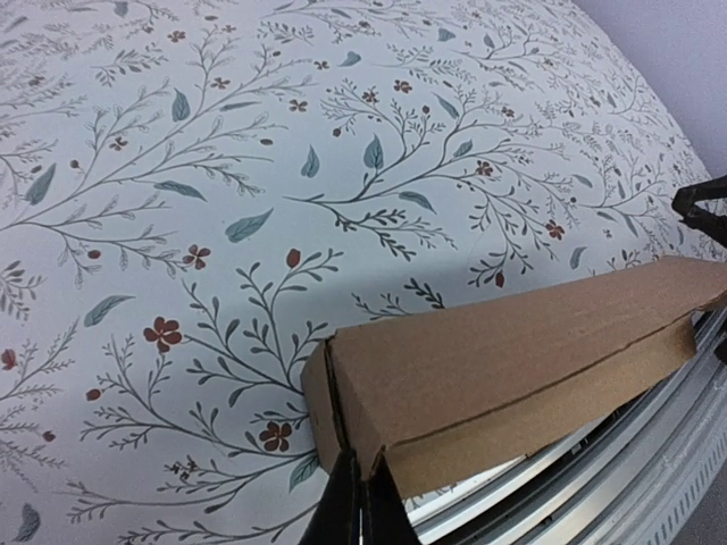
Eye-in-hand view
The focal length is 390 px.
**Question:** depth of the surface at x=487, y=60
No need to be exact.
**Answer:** Its depth is about 35 cm.

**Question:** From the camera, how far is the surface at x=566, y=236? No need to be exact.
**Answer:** It's 28 cm away.

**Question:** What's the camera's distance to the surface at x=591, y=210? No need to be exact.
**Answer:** About 30 cm from the camera.

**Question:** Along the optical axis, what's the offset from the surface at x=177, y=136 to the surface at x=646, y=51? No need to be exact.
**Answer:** The surface at x=646, y=51 is farther by 28 cm.

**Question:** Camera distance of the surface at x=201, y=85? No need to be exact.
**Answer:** That's 25 cm.

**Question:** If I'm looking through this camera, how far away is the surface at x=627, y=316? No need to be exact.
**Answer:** It's roughly 12 cm from the lens.

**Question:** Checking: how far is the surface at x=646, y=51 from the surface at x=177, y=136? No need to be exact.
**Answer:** Around 78 cm.

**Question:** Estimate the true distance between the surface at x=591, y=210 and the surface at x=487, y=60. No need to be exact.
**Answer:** Around 19 cm.

